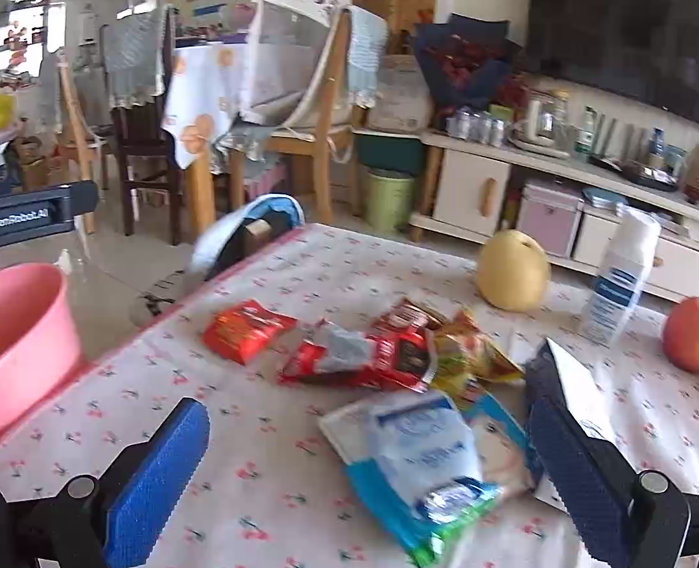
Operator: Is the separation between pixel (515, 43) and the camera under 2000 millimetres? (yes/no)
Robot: yes
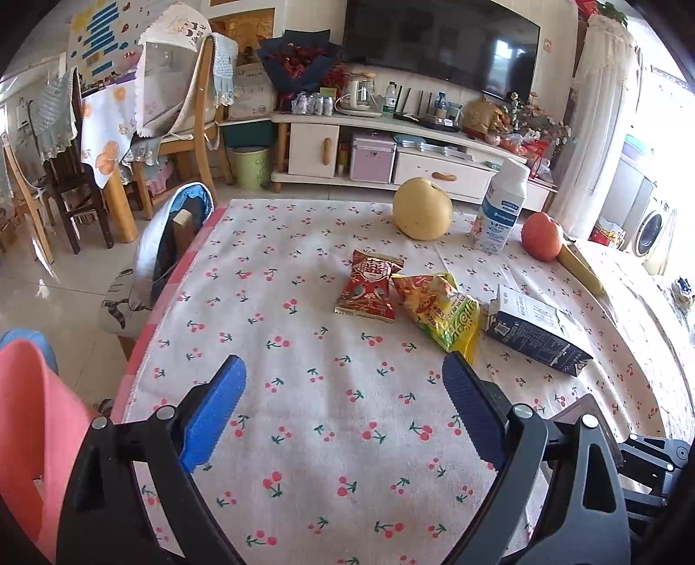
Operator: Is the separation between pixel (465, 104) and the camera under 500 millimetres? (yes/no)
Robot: no
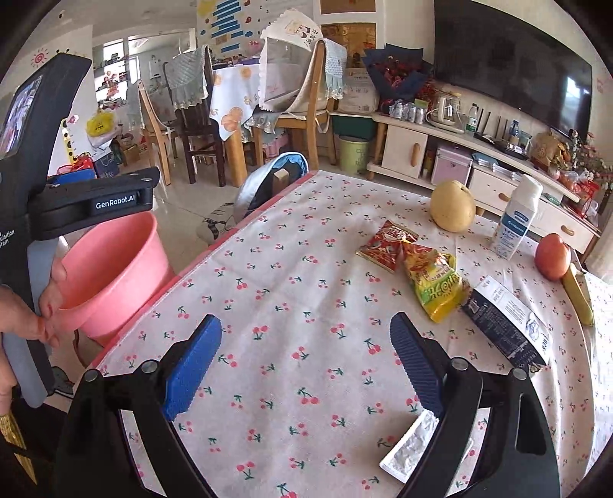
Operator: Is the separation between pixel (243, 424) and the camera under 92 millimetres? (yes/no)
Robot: no
